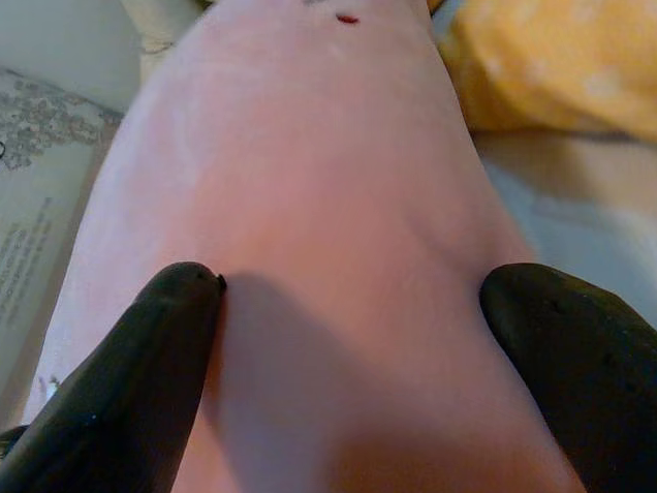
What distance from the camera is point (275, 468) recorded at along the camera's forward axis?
8.0 centimetres

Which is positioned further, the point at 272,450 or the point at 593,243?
the point at 593,243

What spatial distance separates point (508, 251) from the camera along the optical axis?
106mm

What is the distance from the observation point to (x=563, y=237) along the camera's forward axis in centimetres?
16.9

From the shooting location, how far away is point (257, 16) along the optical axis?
7.02 inches

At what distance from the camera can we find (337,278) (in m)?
0.096

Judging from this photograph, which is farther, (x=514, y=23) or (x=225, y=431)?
(x=514, y=23)

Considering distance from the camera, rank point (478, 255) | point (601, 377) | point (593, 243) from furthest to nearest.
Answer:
point (593, 243) → point (478, 255) → point (601, 377)

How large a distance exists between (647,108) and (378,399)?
115 millimetres

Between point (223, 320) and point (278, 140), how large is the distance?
2.24 inches

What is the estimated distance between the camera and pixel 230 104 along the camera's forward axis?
14.5 centimetres

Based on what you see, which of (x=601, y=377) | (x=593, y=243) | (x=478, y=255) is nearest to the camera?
(x=601, y=377)

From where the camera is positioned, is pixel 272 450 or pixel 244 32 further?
pixel 244 32

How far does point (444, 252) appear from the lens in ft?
0.328

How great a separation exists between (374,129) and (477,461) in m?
0.089

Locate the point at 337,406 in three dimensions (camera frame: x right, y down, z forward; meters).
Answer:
(0.002, 0.032, 0.084)

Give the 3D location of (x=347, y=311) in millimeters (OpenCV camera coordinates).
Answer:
(4, 14, 92)

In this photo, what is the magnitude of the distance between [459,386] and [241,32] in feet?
0.530

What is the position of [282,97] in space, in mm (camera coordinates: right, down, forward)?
(-15, -48, 138)

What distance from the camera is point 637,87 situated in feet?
0.407

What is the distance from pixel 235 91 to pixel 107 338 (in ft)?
0.354

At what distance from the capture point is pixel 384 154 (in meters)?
0.118

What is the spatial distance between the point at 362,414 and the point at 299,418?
0.012m
